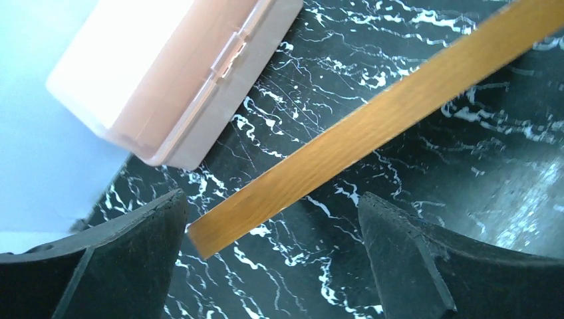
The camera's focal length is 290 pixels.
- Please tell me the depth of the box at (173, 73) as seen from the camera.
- 40.1 centimetres.
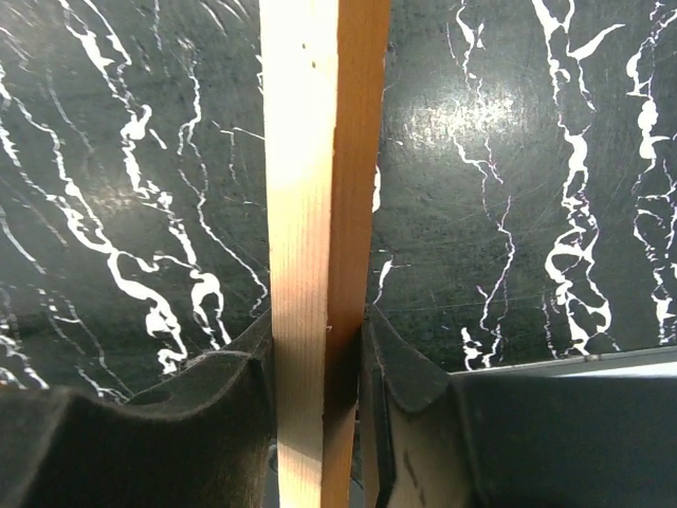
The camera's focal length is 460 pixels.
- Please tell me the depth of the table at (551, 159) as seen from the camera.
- 23.2 centimetres.
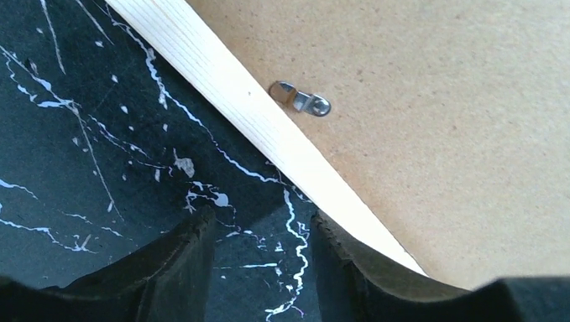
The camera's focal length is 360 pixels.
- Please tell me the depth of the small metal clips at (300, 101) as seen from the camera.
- 14.0 centimetres.
